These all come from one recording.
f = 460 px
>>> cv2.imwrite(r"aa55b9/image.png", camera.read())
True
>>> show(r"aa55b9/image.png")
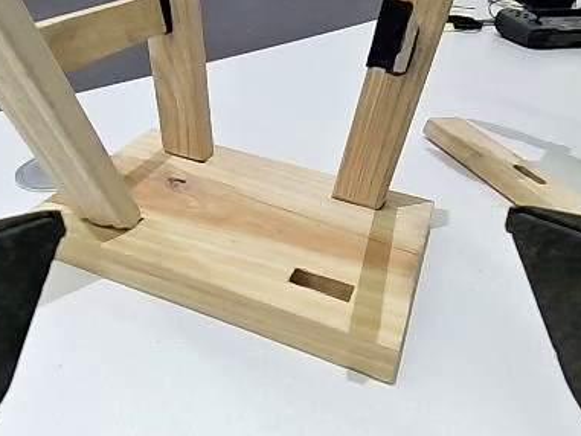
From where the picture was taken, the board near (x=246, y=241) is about 26.7 centimeters away.
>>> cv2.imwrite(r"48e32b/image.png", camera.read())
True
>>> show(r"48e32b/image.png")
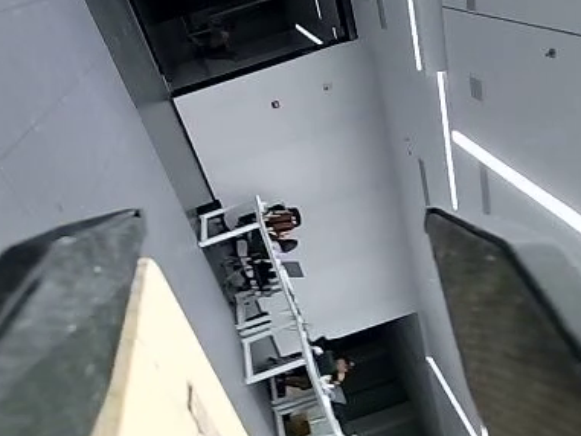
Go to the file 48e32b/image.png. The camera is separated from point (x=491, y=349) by 7.3 centimeters.
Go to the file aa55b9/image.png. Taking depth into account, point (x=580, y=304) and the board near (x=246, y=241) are 20.8 centimeters apart.
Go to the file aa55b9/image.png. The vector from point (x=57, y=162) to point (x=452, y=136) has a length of 30.9 centimeters.
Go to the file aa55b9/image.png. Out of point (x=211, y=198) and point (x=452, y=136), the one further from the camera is point (x=452, y=136).
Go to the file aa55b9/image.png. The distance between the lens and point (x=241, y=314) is 24.1 centimeters.
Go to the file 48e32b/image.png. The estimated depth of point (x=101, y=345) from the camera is 8.4 centimeters.
